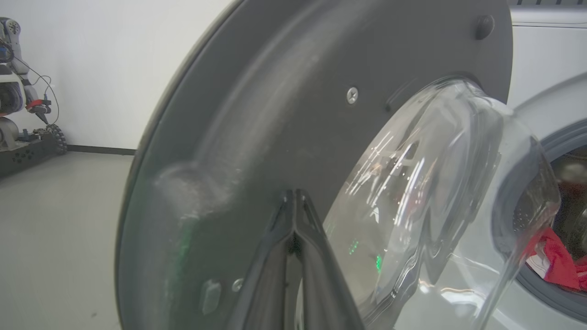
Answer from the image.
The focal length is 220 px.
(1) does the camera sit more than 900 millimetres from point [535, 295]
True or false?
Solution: false
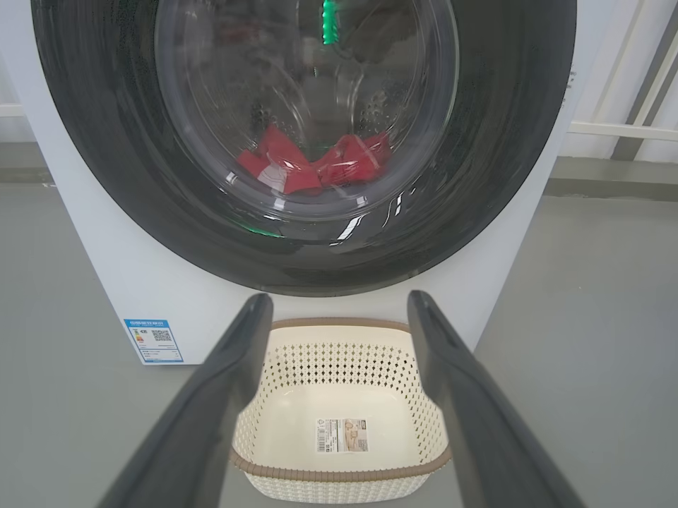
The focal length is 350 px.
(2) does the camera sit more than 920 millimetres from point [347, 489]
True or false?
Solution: false
